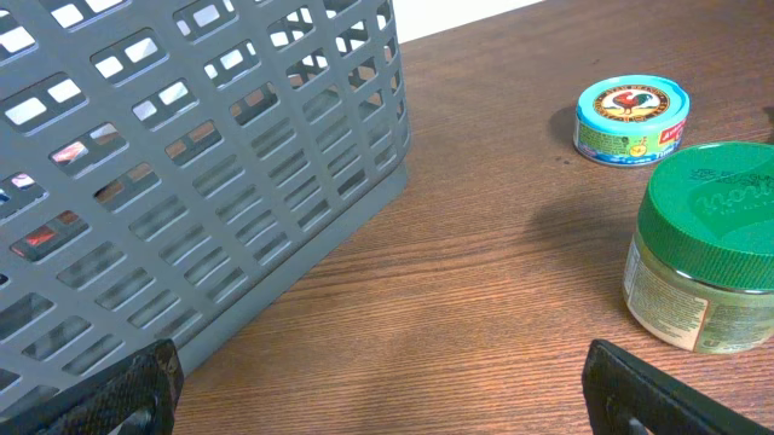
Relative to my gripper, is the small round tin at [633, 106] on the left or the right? Right
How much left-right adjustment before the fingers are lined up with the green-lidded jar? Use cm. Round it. Right: 13 cm
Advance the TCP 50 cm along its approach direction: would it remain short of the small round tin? No
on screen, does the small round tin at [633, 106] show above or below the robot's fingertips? Above
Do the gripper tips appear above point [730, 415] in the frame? Yes
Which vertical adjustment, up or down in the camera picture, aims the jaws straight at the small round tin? Up
